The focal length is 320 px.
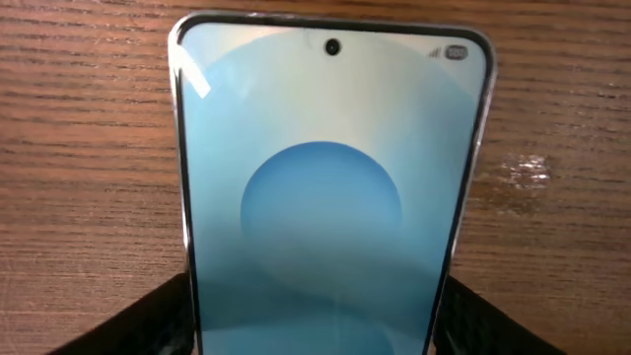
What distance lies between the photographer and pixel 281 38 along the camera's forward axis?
68 millimetres

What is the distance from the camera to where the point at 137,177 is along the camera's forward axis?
0.281ft

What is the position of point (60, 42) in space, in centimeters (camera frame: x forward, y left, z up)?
(7.5, 6.1, 3.2)

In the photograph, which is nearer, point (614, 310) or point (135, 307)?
point (135, 307)

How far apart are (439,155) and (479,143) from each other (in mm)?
16

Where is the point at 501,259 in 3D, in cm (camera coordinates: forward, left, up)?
(9.5, -5.5, -2.4)

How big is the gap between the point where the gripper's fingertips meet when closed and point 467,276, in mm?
47

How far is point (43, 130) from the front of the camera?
82 millimetres

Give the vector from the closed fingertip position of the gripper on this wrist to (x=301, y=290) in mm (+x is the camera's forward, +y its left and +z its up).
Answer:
(-8, 3, 3)

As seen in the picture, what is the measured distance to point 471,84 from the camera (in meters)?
0.070

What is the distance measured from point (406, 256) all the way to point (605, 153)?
0.198 ft

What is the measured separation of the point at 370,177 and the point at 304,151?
17mm

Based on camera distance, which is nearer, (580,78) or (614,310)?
(580,78)

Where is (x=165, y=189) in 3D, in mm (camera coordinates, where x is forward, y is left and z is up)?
(87, 41, -3)

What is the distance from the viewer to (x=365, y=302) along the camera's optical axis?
0.089m

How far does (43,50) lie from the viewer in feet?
0.248

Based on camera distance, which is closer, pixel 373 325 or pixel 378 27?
pixel 378 27

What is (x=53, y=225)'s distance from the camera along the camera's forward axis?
90 millimetres

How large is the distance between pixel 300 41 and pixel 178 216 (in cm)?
5.7

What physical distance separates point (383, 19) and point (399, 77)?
0.015 metres

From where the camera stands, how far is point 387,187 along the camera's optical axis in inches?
3.07

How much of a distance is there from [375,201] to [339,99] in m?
0.026

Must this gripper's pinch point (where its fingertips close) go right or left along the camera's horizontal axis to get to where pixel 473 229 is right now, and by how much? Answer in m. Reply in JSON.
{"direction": "right", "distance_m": 0.046}

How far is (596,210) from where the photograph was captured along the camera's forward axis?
0.090 meters
